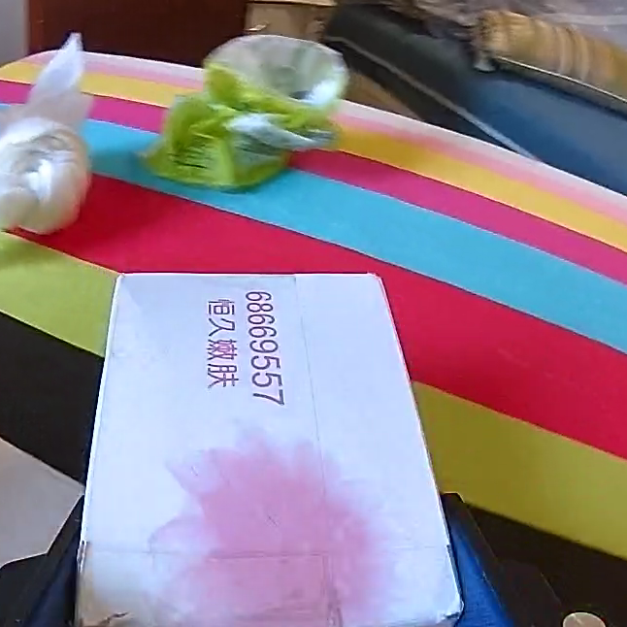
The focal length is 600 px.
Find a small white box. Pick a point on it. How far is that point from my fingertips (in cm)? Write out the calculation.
Where the fingertips would meet: pixel (275, 524), depth ≈ 12.9 cm
Small white box: pixel (262, 517), depth ≈ 9.9 cm
Forward = object depth - fingertip depth = 9.9 - 12.9 = -3.0 cm
Right of the fingertips ≈ -0.2 cm
Down from the fingertips ≈ -1.0 cm
Total distance = √(forward² + right² + down²) = √((-3.0)² + (-0.2)² + (-1.0)²) = 3.2 cm
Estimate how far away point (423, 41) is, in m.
1.294
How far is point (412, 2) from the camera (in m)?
1.383
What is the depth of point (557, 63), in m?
1.047
